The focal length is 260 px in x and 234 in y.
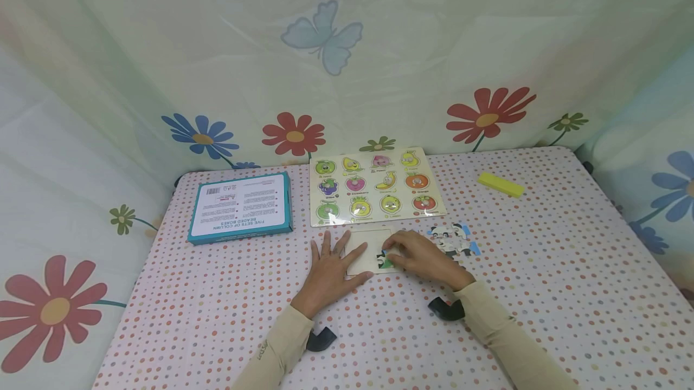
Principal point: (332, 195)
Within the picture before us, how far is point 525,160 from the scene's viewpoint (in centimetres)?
61.9

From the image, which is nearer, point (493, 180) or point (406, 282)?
point (406, 282)

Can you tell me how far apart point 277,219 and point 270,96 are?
0.281m

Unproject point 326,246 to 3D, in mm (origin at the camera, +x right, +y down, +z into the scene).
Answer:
(-13, 116, 527)

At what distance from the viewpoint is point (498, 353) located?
37.5 centimetres

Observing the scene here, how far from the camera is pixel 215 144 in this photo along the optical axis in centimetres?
60.8

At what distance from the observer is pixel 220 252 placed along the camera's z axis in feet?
1.875

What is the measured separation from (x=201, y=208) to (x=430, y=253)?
50.6cm

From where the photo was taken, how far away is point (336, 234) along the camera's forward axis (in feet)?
1.835

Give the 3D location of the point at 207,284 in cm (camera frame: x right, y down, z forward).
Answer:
(-26.0, 20.3, 53.1)

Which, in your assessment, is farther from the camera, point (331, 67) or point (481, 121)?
point (481, 121)

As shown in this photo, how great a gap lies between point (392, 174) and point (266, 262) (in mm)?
367

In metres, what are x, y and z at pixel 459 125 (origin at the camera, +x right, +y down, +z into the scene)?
(0.286, -0.177, 0.581)

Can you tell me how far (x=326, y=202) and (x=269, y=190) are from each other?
0.137 m

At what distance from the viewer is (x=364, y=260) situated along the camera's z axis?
522 millimetres

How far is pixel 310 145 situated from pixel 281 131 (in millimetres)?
84

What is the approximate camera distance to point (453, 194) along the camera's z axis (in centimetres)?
58.4

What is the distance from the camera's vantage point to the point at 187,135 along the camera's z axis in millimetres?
581

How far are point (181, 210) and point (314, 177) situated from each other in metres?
0.348

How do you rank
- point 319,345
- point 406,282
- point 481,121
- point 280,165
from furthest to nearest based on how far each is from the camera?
point 280,165
point 481,121
point 406,282
point 319,345

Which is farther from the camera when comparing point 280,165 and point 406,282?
point 280,165

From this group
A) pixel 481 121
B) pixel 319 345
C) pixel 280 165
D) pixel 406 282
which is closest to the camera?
pixel 319 345

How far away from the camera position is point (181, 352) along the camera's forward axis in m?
0.463
